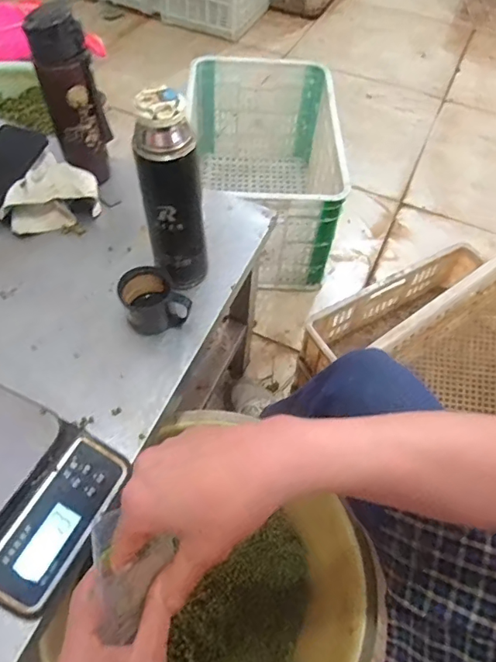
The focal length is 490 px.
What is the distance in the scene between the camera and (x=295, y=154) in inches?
60.34

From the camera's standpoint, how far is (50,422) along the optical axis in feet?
1.550

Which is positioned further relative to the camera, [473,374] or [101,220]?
[473,374]

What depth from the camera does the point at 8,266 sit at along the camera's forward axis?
0.652 metres

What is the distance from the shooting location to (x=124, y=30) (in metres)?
2.246

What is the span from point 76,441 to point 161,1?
2.190 meters

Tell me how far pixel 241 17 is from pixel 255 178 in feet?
3.249

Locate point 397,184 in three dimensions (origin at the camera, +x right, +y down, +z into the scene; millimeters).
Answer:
(460, -448, 1504)

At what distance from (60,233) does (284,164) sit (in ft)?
3.218

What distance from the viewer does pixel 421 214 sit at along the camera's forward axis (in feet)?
4.808

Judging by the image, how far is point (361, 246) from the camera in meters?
1.354

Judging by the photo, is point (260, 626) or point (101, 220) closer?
point (260, 626)

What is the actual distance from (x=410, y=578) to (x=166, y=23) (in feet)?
7.767

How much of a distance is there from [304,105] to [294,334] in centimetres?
69.9

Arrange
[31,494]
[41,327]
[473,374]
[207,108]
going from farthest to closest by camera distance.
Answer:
[207,108]
[473,374]
[41,327]
[31,494]

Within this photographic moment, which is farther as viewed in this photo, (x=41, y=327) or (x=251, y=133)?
(x=251, y=133)

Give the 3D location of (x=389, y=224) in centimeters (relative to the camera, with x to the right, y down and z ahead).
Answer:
(40.7, -30.6, 141.0)

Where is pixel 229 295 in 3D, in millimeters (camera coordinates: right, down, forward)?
(-23, -45, 624)

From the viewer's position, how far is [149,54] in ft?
7.484

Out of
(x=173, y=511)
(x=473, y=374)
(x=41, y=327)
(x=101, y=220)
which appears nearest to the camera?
(x=173, y=511)

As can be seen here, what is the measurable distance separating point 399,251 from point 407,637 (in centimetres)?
109.5

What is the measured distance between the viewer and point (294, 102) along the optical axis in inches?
55.22

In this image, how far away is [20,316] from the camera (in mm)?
609
